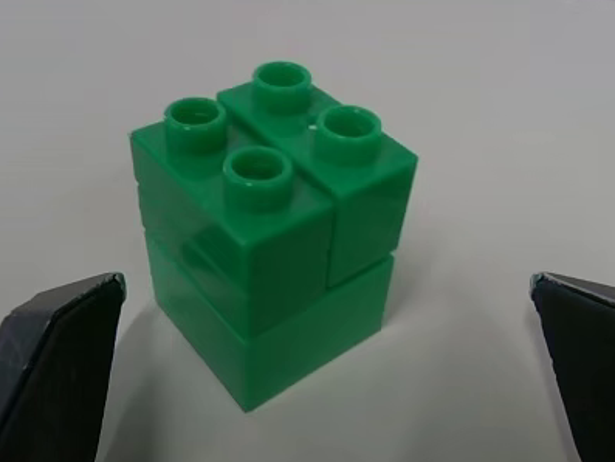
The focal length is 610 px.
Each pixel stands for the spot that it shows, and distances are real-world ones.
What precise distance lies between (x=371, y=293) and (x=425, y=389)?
1.9 cm

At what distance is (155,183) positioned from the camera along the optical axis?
95 millimetres

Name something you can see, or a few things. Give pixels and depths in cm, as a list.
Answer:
- green cube (268, 241): 8.1 cm

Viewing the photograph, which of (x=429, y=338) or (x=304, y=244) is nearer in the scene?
(x=304, y=244)

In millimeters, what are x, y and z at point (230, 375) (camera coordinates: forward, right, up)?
(101, -13, -24)

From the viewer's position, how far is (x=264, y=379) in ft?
0.326

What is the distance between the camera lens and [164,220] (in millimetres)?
99

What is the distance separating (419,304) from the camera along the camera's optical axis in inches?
4.78

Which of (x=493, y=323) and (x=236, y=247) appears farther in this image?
(x=493, y=323)

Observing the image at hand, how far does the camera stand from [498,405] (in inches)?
4.05

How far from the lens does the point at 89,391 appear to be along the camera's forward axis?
0.086 meters

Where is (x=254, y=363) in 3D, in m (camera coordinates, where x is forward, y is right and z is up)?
(0.095, -0.008, -0.021)

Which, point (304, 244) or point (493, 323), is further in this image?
point (493, 323)

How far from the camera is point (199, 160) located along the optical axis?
0.091 meters

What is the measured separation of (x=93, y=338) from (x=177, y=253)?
0.065ft

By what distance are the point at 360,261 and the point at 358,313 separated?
0.52 inches

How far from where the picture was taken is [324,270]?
0.093m
